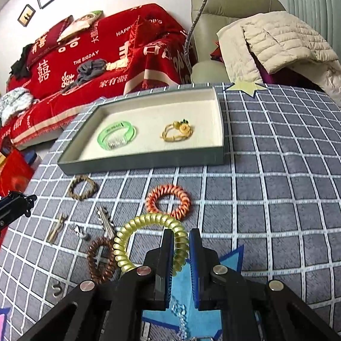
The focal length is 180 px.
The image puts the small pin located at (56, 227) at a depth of 24 cm.
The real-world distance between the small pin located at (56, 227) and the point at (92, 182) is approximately 9 cm.
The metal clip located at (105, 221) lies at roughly 22 cm from the camera.
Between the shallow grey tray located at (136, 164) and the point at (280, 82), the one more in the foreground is the shallow grey tray located at (136, 164).
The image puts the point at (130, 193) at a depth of 25 cm.
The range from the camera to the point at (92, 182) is 28 cm.
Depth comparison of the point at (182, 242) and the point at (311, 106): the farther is the point at (311, 106).
